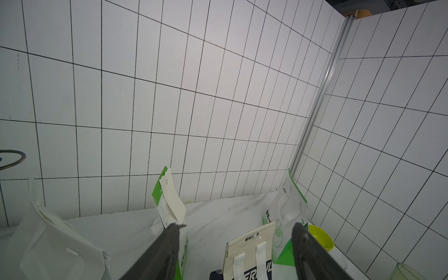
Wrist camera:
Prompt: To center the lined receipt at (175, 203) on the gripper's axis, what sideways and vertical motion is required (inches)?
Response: 6.1 inches to the left, 9.8 inches down.

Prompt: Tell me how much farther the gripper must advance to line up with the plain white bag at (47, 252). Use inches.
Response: 3.4 inches.

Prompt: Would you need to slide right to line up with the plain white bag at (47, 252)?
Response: Nope.

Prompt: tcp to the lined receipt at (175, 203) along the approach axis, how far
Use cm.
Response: 24.7 centimetres.

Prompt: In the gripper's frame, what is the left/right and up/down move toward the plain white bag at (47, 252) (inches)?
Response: 11.5 inches to the left, 6.8 inches down.

